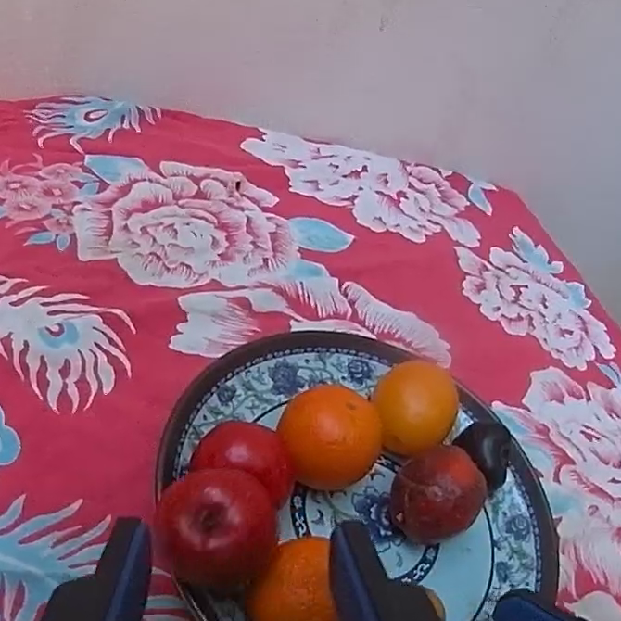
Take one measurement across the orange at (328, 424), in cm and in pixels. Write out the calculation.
True span ≈ 3.3 cm
Edge pixels: (312, 387), (353, 483)
Span in the image = √((353 - 312)² + (483 - 387)²) = 104 px
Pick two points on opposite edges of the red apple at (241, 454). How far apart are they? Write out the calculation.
True span ≈ 2.9 cm
Edge pixels: (204, 437), (293, 478)
Span in the image = √((293 - 204)² + (478 - 437)²) = 98 px
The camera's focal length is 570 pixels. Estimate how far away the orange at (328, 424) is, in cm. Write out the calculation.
Distance from the camera = focal length × true span / span in the image = 570 × 3.3 / 104 = 18.1 cm
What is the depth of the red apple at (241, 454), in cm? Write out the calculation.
Distance from the camera = focal length × true span / span in the image = 570 × 2.9 / 98 = 16.9 cm
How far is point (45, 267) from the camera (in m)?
0.229
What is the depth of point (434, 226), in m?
0.350
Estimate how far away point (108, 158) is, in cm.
29.9
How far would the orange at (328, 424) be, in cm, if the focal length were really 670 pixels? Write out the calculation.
Distance from the camera = focal length × true span / span in the image = 670 × 3.3 / 104 = 21.3 cm
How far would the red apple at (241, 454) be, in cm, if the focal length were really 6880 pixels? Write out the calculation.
Distance from the camera = focal length × true span / span in the image = 6880 × 2.9 / 98 = 203.6 cm
